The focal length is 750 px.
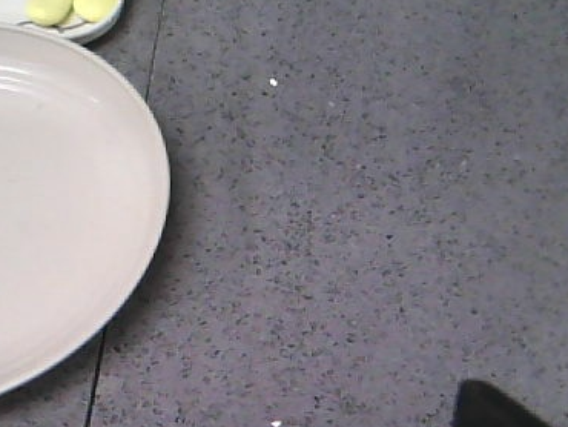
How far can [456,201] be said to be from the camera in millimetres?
347

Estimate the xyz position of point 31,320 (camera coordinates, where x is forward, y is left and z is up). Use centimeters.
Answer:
(29.5, 10.2, -4.3)

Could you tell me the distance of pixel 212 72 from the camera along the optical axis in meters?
0.38

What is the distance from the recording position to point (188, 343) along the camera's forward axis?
0.30 meters

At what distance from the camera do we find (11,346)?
28.8cm

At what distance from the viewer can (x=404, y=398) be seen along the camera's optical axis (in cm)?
29.1

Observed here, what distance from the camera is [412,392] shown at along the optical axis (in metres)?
0.29

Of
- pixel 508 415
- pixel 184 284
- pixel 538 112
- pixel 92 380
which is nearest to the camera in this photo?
pixel 508 415

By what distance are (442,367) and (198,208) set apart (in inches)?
4.88

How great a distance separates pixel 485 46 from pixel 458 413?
32.7 cm

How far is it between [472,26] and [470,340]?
0.610 ft

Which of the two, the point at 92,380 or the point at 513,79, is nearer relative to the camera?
the point at 92,380

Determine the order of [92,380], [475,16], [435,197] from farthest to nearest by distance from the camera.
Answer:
[475,16] → [435,197] → [92,380]

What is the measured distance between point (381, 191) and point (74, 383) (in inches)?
6.28

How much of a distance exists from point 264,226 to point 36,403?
0.398ft

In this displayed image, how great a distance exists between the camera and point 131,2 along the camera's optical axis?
41.1 centimetres

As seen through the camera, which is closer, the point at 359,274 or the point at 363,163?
the point at 359,274

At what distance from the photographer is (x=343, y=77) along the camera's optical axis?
15.27 inches

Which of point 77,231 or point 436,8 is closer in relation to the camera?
point 77,231

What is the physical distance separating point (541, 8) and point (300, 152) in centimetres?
16.9

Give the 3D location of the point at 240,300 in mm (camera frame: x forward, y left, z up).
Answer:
(310, 18, -36)

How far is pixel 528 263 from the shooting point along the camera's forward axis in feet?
1.09

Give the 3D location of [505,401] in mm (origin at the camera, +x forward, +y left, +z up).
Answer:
(108, -31, -27)
